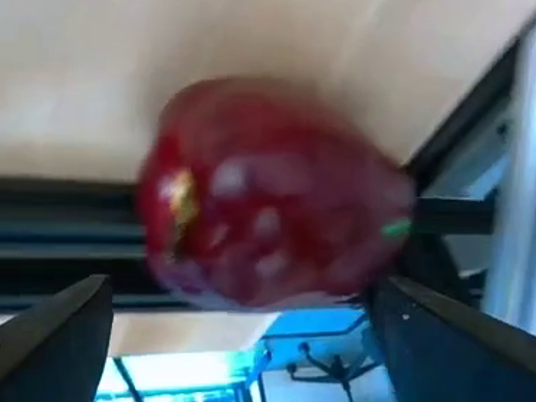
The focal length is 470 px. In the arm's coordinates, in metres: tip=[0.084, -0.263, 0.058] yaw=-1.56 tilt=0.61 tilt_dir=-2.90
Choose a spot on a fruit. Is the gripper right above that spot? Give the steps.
Fruit: at (269, 214)
Going straight down, the gripper lands at: (230, 216)
Gap right in the picture ≈ 0.010 m
Gap up in the picture ≈ 0.000 m
Picture right, in the arm's axes = (cos(yaw), sin(yaw)) = (cos(-1.56), sin(-1.56)) = (0.011, -1.000)
Picture up, in the arm's axes = (-sin(yaw), cos(yaw)) = (1.000, 0.011)
Move = gap right × picture right + gap up × picture up = 0.010 × (0.011, -1.000) + 0.000 × (1.000, 0.011) = (0.000, -0.010) m
Target = tip + move = (0.084, -0.263) + (0.000, -0.010) = (0.084, -0.273) m
Length of the move = √(0.000² + (-0.010)²) = 0.010 m
Lined up (within 0.02 m)? 0.010 < 0.02, so yes
